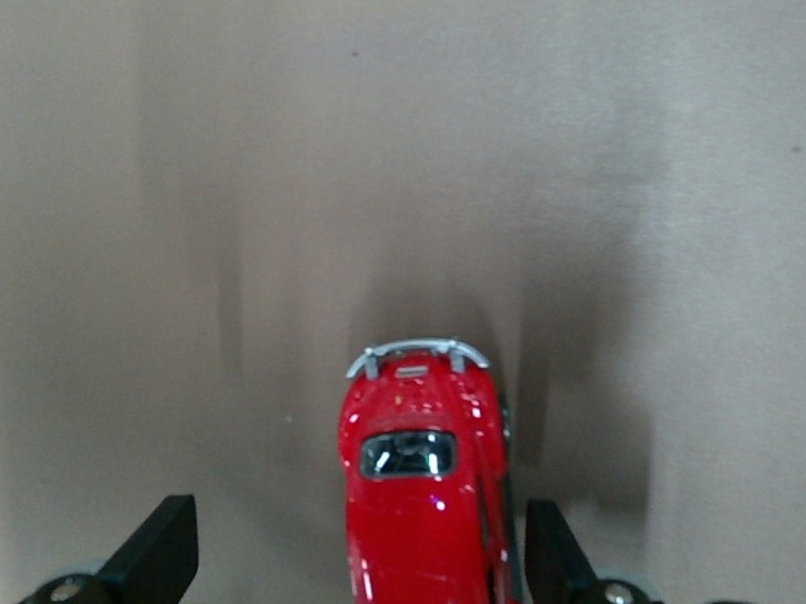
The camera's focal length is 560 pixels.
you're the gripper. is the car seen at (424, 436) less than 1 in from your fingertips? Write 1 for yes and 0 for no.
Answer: 0
